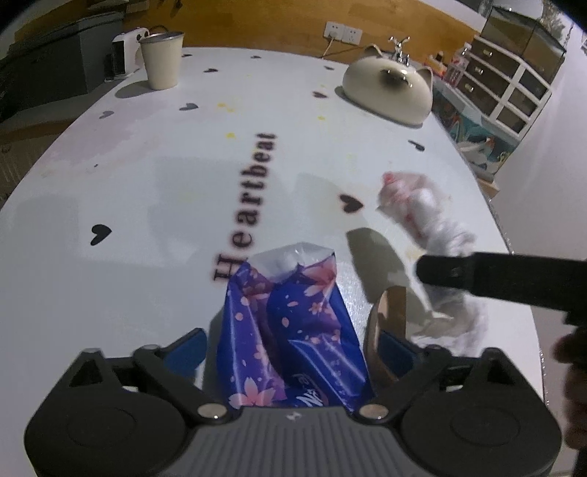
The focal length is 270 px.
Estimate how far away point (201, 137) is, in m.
0.307
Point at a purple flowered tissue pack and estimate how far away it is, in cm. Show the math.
Location: (290, 330)
Edge pixels: (218, 348), (351, 322)
Apparent size = √((351 - 218)² + (348 - 322)²) = 136 px
Physical size ≈ 7.8 cm
Distance from the camera = focal length · physical size / apparent size = 270 · 7.8 / 136 = 15.5 cm
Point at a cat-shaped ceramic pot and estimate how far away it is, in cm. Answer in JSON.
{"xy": [388, 92], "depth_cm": 38.4}
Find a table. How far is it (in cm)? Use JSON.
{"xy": [147, 184], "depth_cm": 25.1}
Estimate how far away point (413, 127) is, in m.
0.432
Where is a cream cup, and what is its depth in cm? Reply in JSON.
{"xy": [161, 58], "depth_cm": 32.3}
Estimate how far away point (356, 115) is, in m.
0.409
